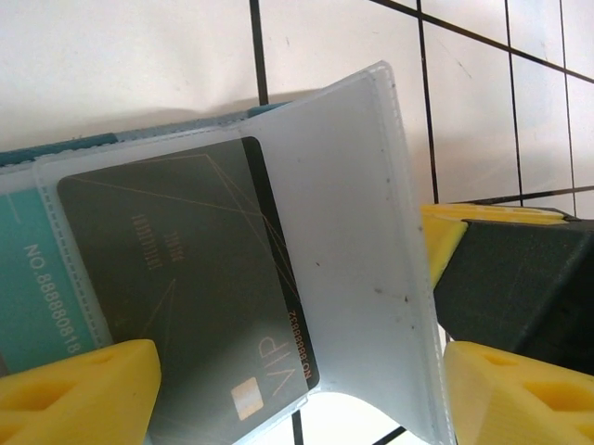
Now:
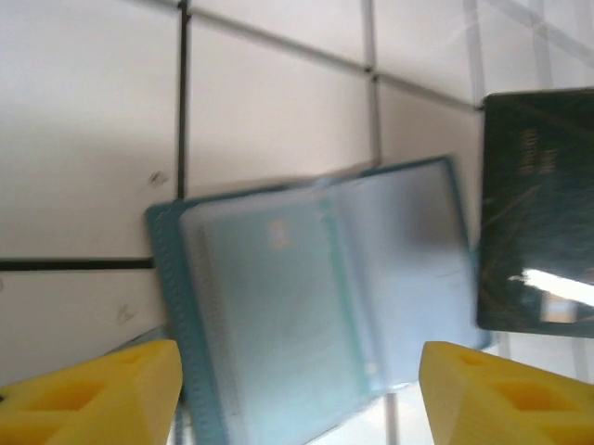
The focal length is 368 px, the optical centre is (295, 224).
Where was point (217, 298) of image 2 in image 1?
out of view
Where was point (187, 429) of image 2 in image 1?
out of view
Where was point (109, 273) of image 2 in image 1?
out of view
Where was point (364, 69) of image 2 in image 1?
out of view
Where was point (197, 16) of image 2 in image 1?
out of view
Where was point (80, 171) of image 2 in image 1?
out of view
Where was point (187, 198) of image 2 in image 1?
out of view
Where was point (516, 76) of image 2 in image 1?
out of view
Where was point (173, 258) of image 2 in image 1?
out of view
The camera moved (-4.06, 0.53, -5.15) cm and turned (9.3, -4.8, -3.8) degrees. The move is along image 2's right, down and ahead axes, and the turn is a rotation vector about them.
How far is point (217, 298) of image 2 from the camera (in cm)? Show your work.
Match in image 1: out of view, so can't triangulate
Depth by eye ≈ 12.6 cm
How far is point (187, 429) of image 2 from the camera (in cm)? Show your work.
Match in image 1: out of view, so can't triangulate
Depth by eye ≈ 12.4 cm
